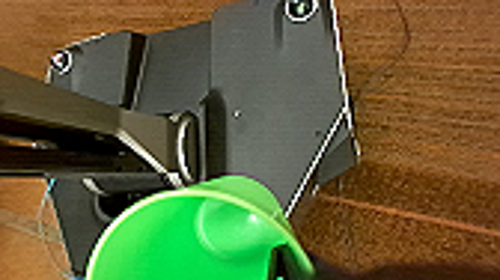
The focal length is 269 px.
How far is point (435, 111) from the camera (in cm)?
63.9
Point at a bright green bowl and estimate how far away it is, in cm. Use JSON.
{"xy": [197, 233], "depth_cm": 17.9}
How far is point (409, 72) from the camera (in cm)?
66.0
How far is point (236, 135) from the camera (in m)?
0.442
